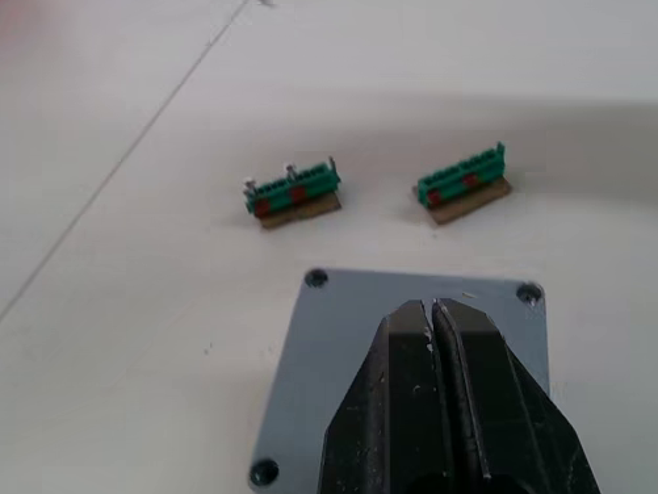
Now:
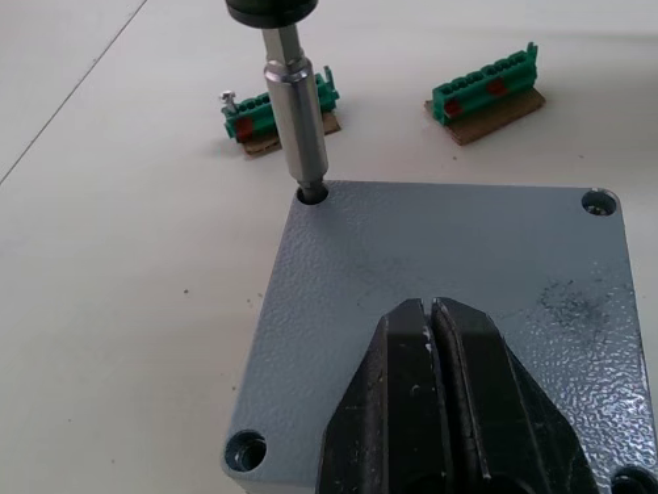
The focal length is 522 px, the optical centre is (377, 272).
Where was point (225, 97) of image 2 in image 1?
[247, 184]
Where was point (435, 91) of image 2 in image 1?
[419, 181]
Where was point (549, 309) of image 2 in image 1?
hidden
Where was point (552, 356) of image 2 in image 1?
hidden
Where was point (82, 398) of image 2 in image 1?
[126, 431]
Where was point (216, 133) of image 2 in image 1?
[237, 209]
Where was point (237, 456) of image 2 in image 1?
[257, 475]
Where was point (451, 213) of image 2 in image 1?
[417, 298]
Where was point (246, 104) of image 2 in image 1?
[264, 188]
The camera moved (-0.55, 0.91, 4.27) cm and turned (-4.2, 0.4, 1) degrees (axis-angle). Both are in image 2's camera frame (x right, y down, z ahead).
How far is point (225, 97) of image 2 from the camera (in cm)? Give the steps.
In image 1: (247, 184)
Lens distortion: small
Corrected for the turn = (247, 184) rotated by (4.2, -0.4, -1) degrees = (239, 146)
Disparity in y = 146 − 97 = 49 px
Pixels from centre = 146 − 272 = -126 px
Depth = (focal length × move down − pixels from centre × move ahead) / disparity = (522 × 0.91 − (-126) × 4.27) / 49 = (475.02 − (-538.02)) / 49 = 1013.04 / 49 = 20.7 cm
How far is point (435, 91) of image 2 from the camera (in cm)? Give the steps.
In image 1: (419, 181)
Lens distortion: small
Corrected for the turn = (419, 181) rotated by (4.2, -0.4, -1) degrees = (414, 140)
Disparity in y = 140 − 91 = 49 px
Pixels from centre = 140 − 272 = -132 px
Depth = (focal length × move down − pixels from centre × move ahead) / disparity = (522 × 0.91 − (-132) × 4.27) / 49 = (475.02 − (-563.64)) / 49 = 1038.66 / 49 = 21.2 cm
